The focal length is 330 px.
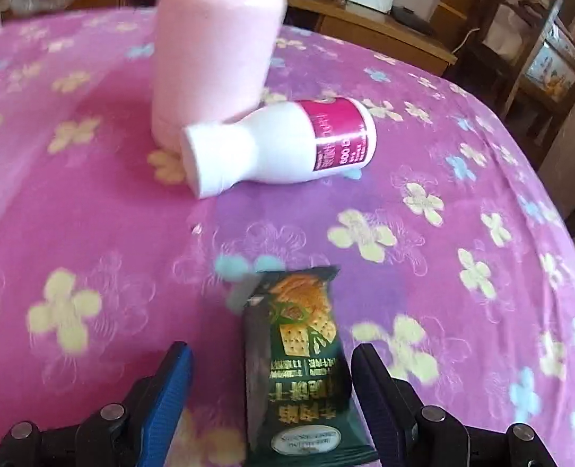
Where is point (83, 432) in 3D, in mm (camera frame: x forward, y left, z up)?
(57, 50, -48)

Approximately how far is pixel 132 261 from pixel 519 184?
0.41 meters

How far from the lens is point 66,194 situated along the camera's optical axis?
15.3 centimetres

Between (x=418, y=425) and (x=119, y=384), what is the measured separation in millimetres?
107

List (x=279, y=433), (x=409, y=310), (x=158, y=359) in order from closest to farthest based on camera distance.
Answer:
(x=279, y=433), (x=158, y=359), (x=409, y=310)

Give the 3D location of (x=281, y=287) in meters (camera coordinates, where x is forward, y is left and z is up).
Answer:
(0.127, 0.002, -0.021)

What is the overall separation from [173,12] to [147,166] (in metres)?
0.09

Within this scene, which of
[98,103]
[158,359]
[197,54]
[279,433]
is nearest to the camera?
[279,433]

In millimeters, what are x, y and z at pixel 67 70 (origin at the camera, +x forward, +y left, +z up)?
(241, 213, 172)

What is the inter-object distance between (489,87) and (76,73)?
1339 millimetres

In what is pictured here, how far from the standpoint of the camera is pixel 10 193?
0.469ft

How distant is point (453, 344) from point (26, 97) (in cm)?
37.5

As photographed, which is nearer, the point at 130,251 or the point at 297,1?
the point at 130,251

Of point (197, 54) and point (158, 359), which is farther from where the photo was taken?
point (197, 54)

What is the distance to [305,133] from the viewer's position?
0.545ft

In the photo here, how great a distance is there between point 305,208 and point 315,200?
1.1cm

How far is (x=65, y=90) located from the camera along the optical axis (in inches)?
8.56

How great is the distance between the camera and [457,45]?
3.986 feet

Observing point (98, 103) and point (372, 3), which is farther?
point (372, 3)

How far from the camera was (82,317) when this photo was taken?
11.7 cm

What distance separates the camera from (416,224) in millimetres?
210

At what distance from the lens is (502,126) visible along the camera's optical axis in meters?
0.46

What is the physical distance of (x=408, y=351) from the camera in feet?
0.49
